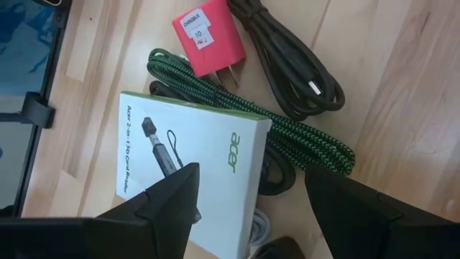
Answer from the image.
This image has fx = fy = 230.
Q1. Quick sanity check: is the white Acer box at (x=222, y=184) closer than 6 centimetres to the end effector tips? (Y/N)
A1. Y

